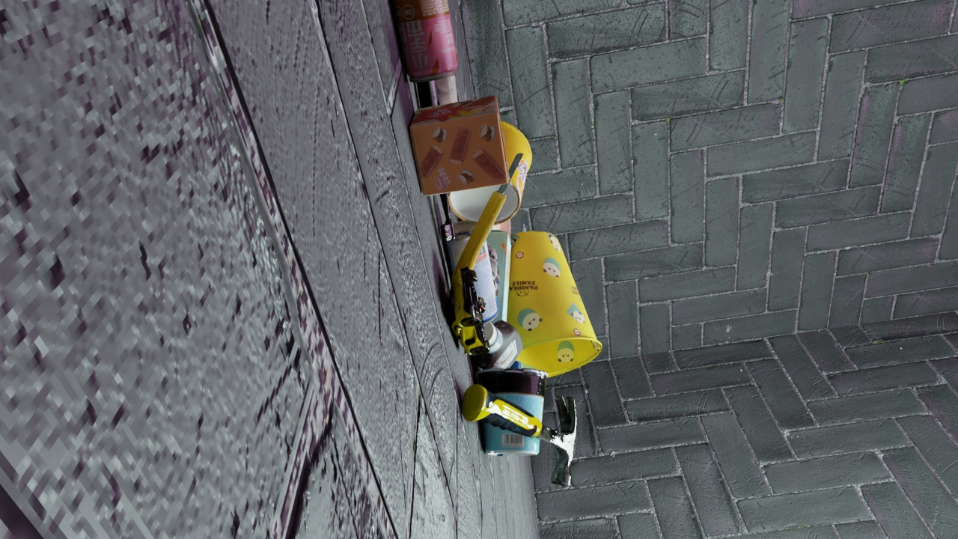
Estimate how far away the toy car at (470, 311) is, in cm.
82.2
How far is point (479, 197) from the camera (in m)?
0.986
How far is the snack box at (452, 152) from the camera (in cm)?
75.1
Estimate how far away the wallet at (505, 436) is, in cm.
112.3
